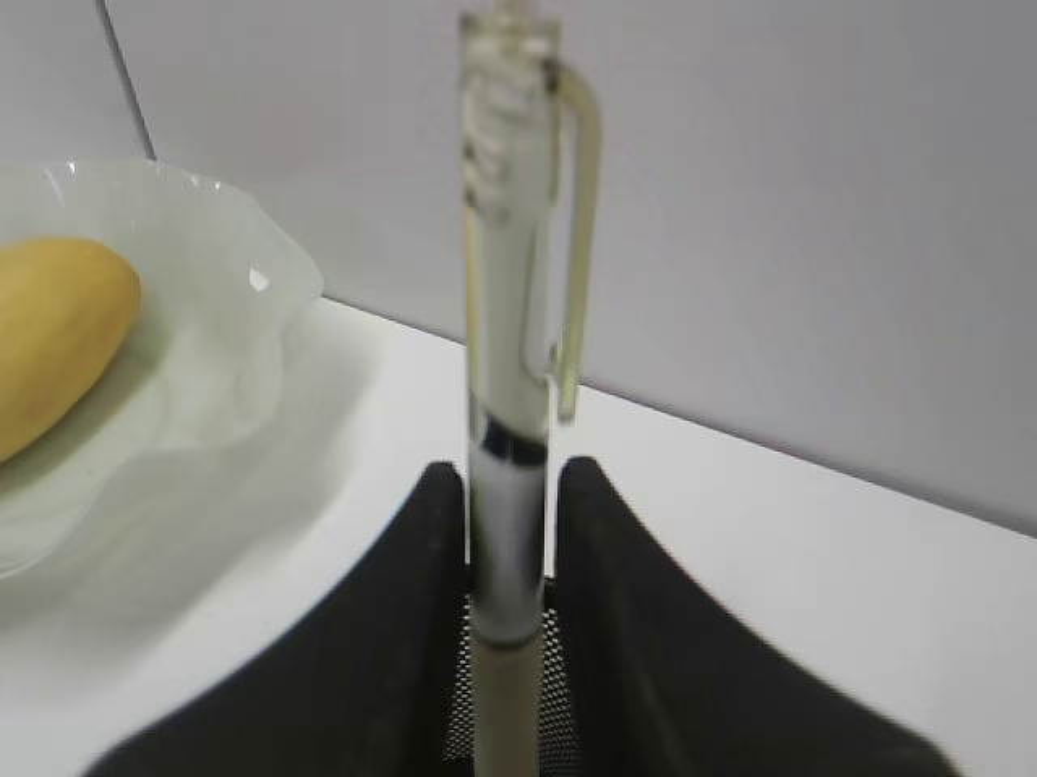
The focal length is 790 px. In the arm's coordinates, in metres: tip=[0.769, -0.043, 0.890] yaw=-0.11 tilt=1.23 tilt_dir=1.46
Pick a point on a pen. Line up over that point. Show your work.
Pen: at (512, 407)
Going straight down, the gripper lands at: (514, 525)
Offset right in the image ~ 0.000 m
Offset up in the image ~ 0.000 m
Image right, in the arm's axes = (cos(yaw), sin(yaw)) = (cos(-0.11), sin(-0.11)) = (0.994, -0.110)
Image up, in the arm's axes = (-sin(yaw), cos(yaw)) = (0.110, 0.994)
Move = offset right * image right + offset up * image up = 0.000 * (0.994, -0.110) + 0.000 * (0.110, 0.994) = (0.000, 0.000) m
Target = tip + move = (0.769, -0.043) + (0.000, 0.000) = (0.769, -0.043) m
Length of the move = sqrt(0.000**2 + 0.000**2) = 0.000 m
Lined up before the move (within 0.02 m)? 0.000 < 0.02, so yes
